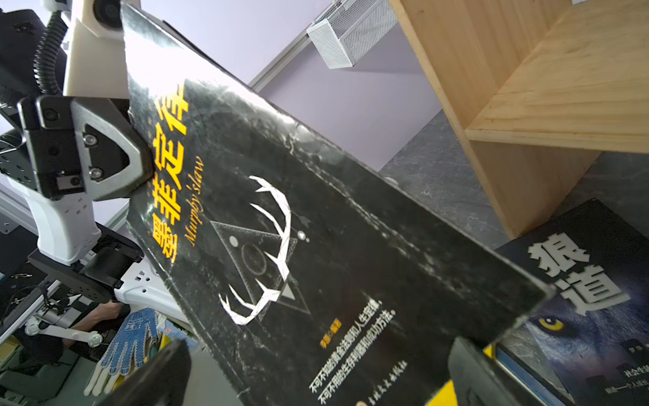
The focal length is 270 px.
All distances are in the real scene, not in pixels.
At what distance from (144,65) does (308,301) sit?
0.144 metres

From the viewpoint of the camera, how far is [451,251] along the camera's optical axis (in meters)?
0.083

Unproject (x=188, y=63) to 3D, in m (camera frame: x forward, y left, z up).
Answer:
(0.123, 0.062, 0.059)

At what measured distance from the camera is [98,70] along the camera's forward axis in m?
0.187

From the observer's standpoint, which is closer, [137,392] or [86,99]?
[137,392]

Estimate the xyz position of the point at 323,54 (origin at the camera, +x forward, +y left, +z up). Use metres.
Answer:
(0.660, 0.002, 0.337)

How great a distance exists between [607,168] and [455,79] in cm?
30.3

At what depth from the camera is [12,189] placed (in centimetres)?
58.7

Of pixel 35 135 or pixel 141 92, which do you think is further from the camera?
pixel 35 135

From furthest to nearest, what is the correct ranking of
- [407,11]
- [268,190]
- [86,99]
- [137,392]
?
[407,11] > [86,99] > [268,190] > [137,392]

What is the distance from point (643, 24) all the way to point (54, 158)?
0.479 m

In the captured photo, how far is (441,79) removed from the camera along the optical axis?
278 millimetres

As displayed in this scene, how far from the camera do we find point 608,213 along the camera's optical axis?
1.100 feet

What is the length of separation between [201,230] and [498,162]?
341 mm

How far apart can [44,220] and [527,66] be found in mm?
601

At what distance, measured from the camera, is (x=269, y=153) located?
0.364 feet

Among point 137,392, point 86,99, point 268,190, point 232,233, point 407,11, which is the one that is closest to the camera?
point 137,392

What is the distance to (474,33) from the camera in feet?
0.923

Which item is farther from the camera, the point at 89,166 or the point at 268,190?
the point at 89,166

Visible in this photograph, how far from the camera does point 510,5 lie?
0.290 metres

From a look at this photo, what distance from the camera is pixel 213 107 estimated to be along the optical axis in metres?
0.120

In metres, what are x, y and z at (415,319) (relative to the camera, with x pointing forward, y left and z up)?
(0.093, -0.030, -0.036)

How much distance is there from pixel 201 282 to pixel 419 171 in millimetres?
612
